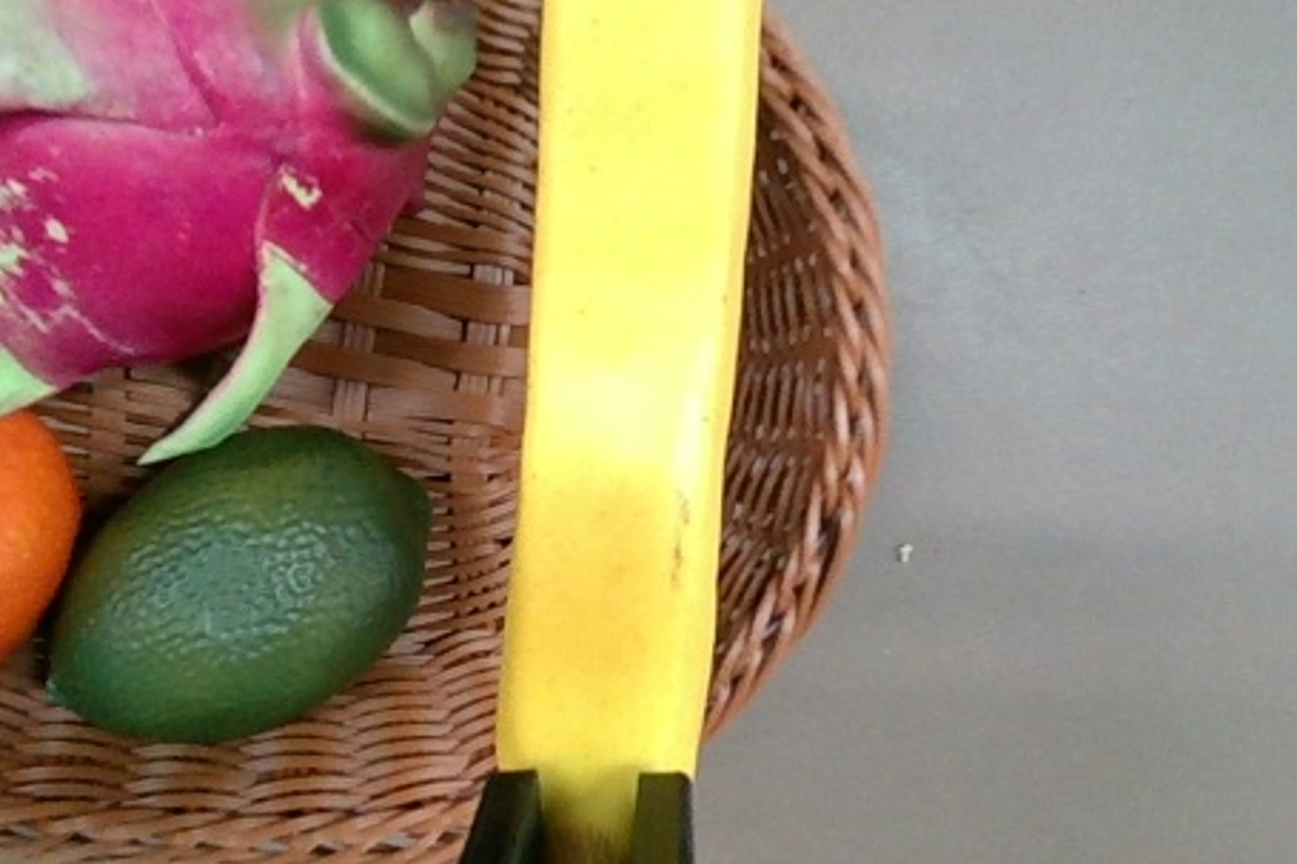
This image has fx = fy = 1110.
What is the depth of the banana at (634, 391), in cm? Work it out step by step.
True size ~ 2.7 cm
Edges: (529, 385), (731, 398)
Size in the image = sqrt((731 - 529)**2 + (398 - 385)**2) = 202 px
Distance from the camera = focal length * true size / size in the image = 1110 * 2.7 / 202 = 14.8 cm
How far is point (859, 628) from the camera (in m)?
0.350
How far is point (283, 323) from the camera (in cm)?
20.8
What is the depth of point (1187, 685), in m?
0.383
